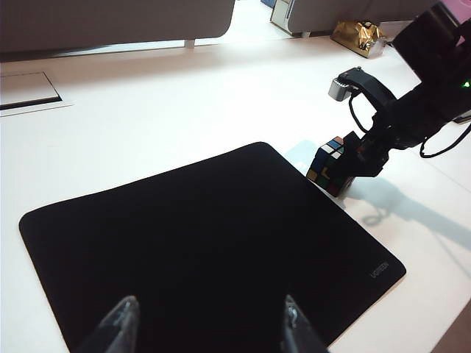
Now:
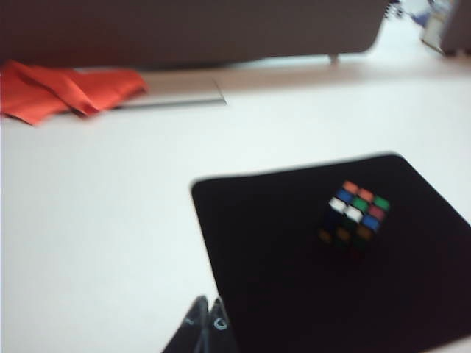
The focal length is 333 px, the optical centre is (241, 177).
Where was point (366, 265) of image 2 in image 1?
[244, 271]
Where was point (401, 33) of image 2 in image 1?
[251, 14]
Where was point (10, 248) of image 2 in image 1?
out of view
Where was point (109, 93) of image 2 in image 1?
out of view
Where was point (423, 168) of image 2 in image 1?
[286, 153]
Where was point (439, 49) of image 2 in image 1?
[287, 30]
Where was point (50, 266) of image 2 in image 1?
out of view
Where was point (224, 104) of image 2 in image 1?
[61, 102]
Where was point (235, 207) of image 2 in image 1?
[87, 237]
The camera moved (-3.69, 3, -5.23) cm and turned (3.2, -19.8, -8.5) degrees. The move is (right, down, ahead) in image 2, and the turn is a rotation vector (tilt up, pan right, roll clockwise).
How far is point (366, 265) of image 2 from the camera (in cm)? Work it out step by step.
Match in image 1: (244, 271)
Lens distortion: small
Corrected for the turn = (244, 271) rotated by (-3.2, 19.8, 8.5) degrees = (348, 306)
Disparity in y = 306 − 265 = 41 px
Pixels from centre = 306 − 177 = 129 px
Depth = (focal length × move down − pixels from centre × move ahead) / disparity = (333 × 3 − 129 × (-5.23)) / 41 = (999 − (-674.67)) / 41 = 1673.67 / 41 = 40.8 cm
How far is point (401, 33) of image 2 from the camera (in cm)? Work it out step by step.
Match in image 1: (251, 14)
Lens distortion: small
Corrected for the turn = (251, 14) rotated by (-3.2, 19.8, 8.5) degrees = (395, 36)
Disparity in x = 395 − 401 = -6 px, too small to triangulate
Depth ≈ 104.3 cm
